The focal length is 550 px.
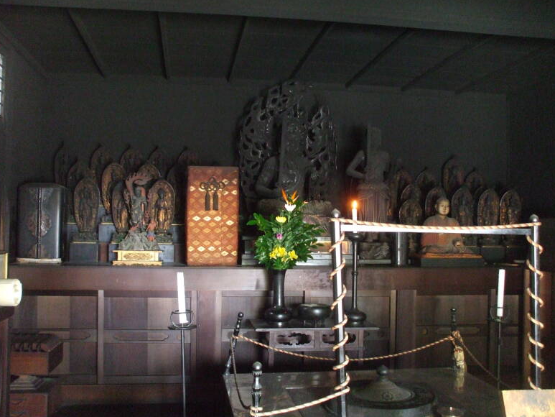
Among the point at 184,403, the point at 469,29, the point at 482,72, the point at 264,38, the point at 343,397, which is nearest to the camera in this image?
the point at 343,397

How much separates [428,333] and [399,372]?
4.84 feet

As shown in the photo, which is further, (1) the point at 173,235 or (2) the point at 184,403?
(1) the point at 173,235

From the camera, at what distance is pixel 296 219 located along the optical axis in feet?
11.9

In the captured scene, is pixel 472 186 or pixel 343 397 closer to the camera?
pixel 343 397

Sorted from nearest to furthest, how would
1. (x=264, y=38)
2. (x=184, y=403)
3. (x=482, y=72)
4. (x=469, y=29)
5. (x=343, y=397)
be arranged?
(x=343, y=397)
(x=184, y=403)
(x=469, y=29)
(x=264, y=38)
(x=482, y=72)

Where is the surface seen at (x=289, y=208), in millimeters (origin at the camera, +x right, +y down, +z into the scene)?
(78, -2, 3561)

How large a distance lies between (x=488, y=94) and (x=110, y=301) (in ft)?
13.3

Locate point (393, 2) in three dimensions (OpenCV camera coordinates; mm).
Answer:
(703, -1243, 3351)

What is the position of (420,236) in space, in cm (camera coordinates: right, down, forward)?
(123, 24, 480)

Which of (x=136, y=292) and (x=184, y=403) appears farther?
(x=136, y=292)

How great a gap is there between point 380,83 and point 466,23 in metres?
1.78

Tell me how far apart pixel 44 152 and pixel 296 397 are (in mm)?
3416

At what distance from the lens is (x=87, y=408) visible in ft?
12.8

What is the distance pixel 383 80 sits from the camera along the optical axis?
514 centimetres

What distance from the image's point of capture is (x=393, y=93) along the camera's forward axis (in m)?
5.38

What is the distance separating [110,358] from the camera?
4.03 meters

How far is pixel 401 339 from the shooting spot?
418cm

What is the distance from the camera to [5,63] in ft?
12.5

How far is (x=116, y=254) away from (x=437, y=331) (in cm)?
255

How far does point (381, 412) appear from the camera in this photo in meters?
2.12

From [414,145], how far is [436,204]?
2.83 ft

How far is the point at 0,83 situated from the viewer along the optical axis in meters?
3.71
